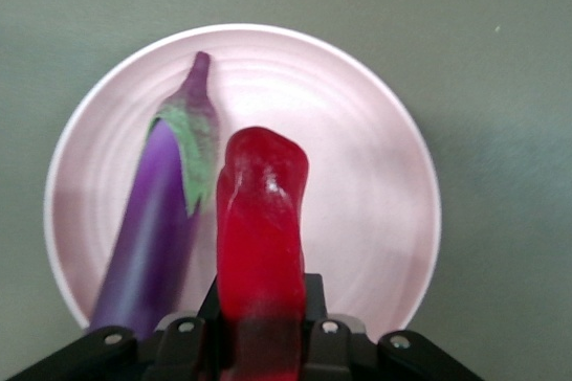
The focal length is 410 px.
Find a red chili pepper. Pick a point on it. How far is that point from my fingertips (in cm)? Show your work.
Where the fingertips would meet: at (268, 312), depth ≈ 16.4 cm
Red chili pepper: at (263, 175), depth ≈ 12.0 cm
Forward = object depth - fingertip depth = 12.0 - 16.4 = -4.4 cm
Right of the fingertips ≈ 0.1 cm
Down from the fingertips ≈ -5.8 cm
Straight-line distance = √(forward² + right² + down²) = √((-4.4)² + 0.1² + (-5.8)²) = 7.3 cm
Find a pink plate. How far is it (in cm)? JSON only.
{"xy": [370, 207], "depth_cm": 22.1}
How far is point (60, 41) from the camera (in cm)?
22.0
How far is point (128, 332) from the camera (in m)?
0.113
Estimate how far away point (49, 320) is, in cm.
23.9
